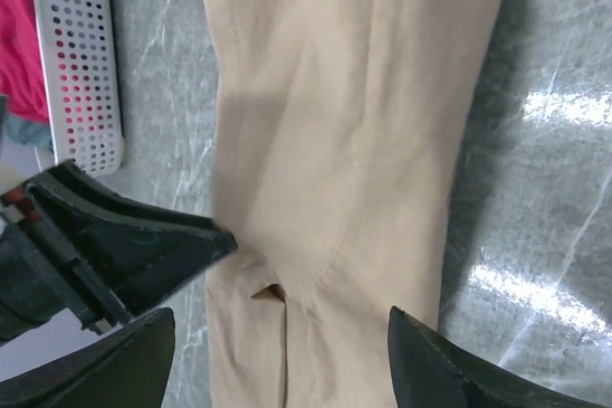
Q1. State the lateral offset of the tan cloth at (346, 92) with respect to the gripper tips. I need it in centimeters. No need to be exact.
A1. right 3 cm

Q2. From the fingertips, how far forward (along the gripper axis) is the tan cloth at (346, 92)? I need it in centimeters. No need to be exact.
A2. 11 cm

